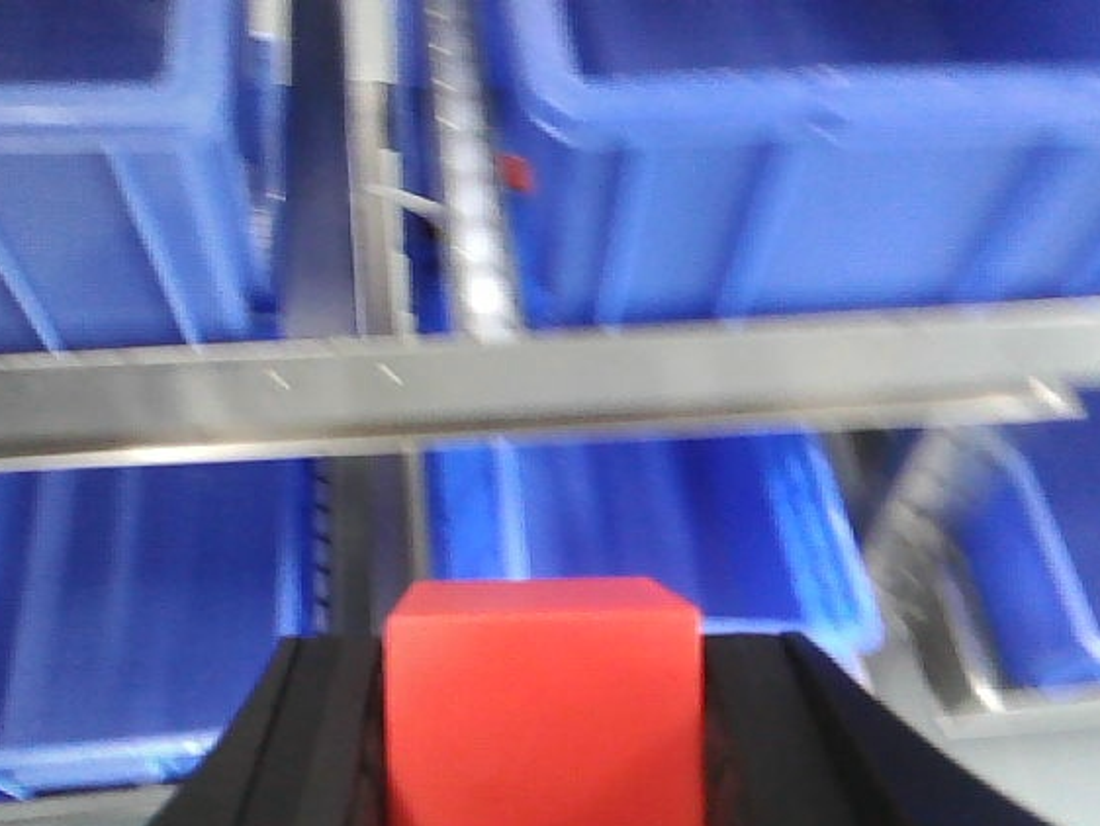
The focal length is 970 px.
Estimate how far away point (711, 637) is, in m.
0.108
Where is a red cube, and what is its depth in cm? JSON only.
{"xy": [543, 699], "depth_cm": 10.3}
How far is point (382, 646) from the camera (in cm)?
10.6
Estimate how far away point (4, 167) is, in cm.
39.0
